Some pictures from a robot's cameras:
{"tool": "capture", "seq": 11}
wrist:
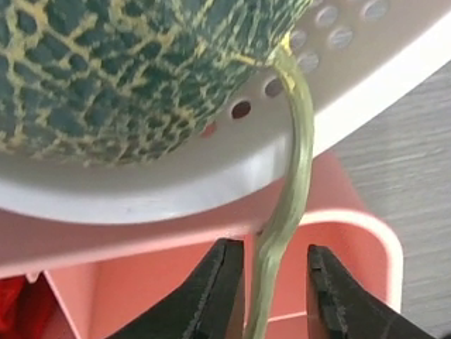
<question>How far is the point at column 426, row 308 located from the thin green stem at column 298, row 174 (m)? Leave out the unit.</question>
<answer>0.222</answer>
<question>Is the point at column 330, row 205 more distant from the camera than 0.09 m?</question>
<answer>yes</answer>
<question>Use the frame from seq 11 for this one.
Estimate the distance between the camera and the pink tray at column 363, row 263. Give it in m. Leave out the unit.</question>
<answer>0.213</answer>
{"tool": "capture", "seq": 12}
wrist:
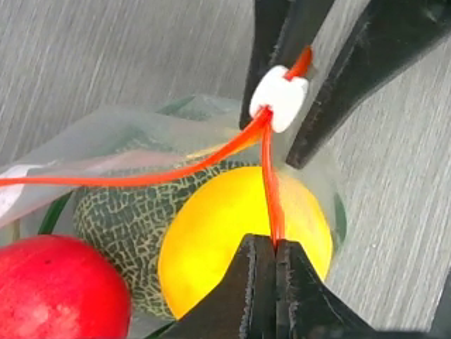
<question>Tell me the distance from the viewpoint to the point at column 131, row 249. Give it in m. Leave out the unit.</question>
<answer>0.271</answer>
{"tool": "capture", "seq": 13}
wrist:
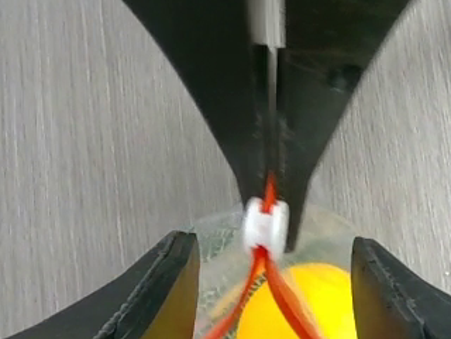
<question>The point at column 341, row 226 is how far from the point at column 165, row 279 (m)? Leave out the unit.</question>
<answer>0.276</answer>
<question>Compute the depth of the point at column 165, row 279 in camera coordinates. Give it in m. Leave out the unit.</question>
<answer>0.112</answer>
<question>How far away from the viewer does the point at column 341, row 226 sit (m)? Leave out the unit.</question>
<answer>0.372</answer>
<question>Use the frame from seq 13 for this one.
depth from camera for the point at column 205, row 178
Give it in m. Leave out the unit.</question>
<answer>0.398</answer>
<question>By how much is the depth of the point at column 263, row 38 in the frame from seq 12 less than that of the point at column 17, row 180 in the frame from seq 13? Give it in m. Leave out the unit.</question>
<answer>0.284</answer>
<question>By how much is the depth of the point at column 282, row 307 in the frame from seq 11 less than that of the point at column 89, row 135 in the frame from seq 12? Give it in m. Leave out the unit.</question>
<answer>0.161</answer>
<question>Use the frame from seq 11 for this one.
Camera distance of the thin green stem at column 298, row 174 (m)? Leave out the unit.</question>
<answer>0.142</answer>
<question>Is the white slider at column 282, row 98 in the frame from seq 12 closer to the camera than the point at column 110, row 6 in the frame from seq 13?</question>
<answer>yes</answer>
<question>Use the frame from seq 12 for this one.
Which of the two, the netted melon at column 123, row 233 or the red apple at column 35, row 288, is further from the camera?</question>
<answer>netted melon</answer>
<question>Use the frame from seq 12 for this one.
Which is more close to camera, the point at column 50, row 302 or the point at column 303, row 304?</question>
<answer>point at column 303, row 304</answer>
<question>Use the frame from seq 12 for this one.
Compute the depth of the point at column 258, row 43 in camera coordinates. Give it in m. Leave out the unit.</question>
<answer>0.146</answer>
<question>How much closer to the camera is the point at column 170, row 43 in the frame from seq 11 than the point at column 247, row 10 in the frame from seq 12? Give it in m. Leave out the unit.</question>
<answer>0.313</answer>
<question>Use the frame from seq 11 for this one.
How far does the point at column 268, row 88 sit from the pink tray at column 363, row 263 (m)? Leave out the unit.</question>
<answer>0.092</answer>
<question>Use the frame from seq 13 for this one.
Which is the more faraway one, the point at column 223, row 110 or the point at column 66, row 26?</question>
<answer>point at column 66, row 26</answer>
